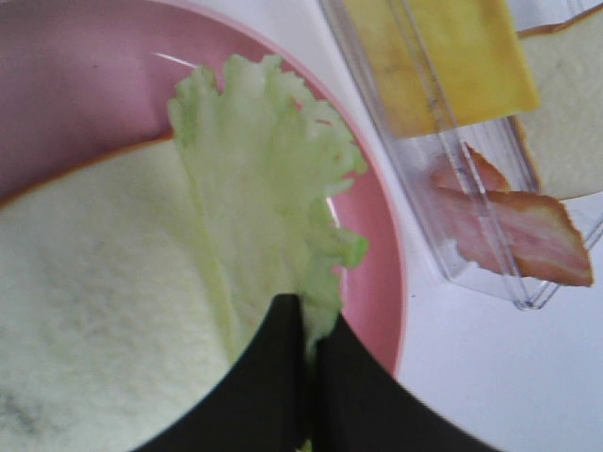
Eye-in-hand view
[request] Let me know the depth of the spot at column 155, row 121. Say it as you would aloud.
[reply] Eighteen centimetres
[request] So how far away from us is the spot at column 200, row 300 in this picture? Say it as you would aloud.
[reply] Sixteen centimetres
[request] Kindly provide the distance between the spot at column 67, row 224 and the spot at column 304, row 332. Say it as you would aloud.
[reply] Nine centimetres
[request] Need the camera-distance difference: the spot at column 512, row 397 minus the spot at column 84, row 401. Say it as you would aloud.
[reply] Fifteen centimetres
